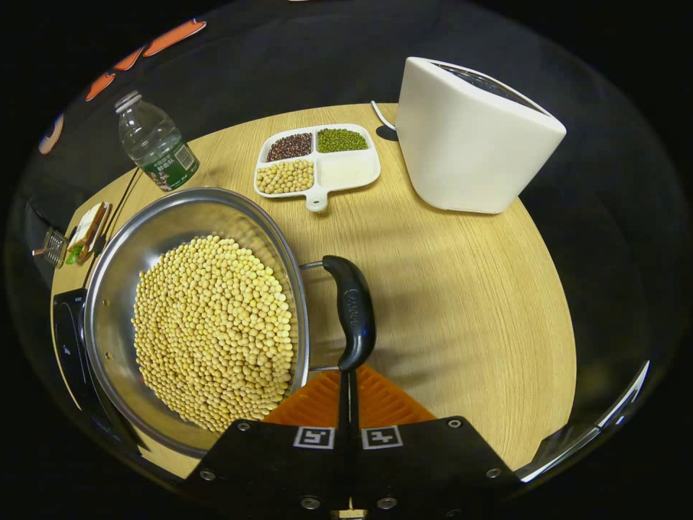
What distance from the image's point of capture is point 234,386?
16.3cm

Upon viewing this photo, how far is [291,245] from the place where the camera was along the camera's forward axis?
0.23m

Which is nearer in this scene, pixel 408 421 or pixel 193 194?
pixel 408 421

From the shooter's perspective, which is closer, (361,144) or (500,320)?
(500,320)

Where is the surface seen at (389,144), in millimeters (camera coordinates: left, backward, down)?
(-65, -307, -201)

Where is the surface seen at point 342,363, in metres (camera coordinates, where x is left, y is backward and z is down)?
(0.002, -0.121, 0.068)

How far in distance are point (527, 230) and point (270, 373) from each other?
34.3cm

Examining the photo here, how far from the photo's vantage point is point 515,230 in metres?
0.23

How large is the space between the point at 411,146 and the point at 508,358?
0.928ft

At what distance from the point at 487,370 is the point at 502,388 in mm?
34

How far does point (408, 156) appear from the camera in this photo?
25.1cm

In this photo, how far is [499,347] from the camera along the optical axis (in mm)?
174

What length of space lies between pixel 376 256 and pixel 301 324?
4.52 inches

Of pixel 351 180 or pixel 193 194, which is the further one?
pixel 351 180

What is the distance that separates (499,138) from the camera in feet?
0.42

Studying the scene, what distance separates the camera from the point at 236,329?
191 millimetres

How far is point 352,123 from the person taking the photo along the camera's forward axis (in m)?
0.34
